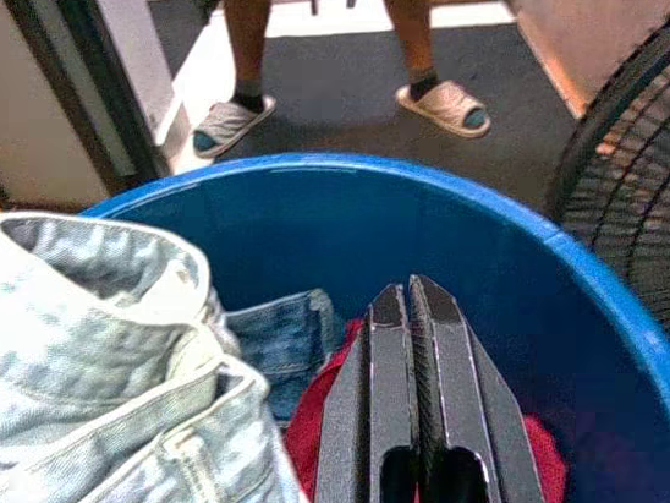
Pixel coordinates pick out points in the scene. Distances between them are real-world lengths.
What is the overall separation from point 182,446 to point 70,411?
4.4 cm

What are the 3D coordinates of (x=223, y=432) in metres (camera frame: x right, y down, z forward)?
(-0.045, 0.073, 0.205)

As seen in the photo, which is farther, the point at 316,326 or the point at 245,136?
the point at 245,136

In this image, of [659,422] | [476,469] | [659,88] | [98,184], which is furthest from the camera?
[98,184]

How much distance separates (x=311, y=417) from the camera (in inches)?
11.56

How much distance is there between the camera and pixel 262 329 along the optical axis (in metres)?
0.294

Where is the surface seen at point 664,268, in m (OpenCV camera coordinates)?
(0.193, 0.010, 0.289)

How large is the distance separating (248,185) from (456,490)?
227mm

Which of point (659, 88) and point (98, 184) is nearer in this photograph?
point (659, 88)

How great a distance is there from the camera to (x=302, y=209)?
28.5 cm

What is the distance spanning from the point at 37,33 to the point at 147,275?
2.431 ft

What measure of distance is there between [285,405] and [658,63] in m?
0.268

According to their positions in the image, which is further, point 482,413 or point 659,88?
point 659,88

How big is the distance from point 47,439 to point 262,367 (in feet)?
0.402

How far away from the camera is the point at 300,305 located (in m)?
0.301

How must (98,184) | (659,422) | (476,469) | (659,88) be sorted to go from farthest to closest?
(98,184), (659,88), (659,422), (476,469)

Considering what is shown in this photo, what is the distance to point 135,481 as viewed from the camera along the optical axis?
0.182 metres

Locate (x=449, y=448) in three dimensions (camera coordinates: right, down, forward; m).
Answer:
(0.015, 0.026, 0.067)

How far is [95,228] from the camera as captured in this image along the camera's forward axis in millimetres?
235

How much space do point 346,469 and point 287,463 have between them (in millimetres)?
183

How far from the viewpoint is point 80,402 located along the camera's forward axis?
0.193 meters

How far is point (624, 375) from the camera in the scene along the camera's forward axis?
185 mm

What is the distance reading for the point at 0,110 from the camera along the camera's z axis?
90.1 cm
